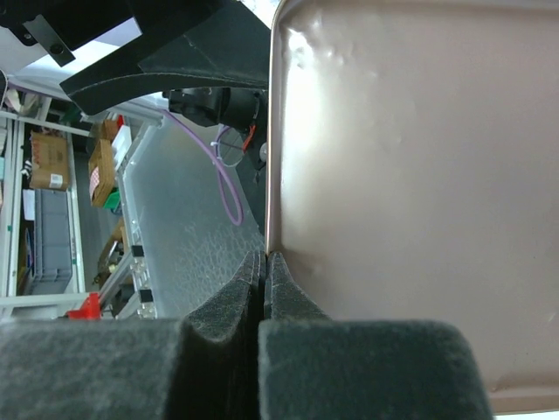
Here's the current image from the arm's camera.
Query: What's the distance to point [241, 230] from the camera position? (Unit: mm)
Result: 548 millimetres
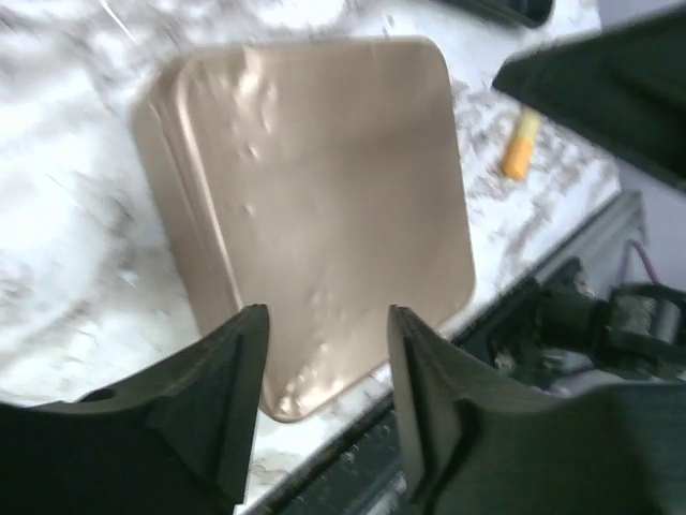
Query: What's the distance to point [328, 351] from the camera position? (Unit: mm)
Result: 231 millimetres
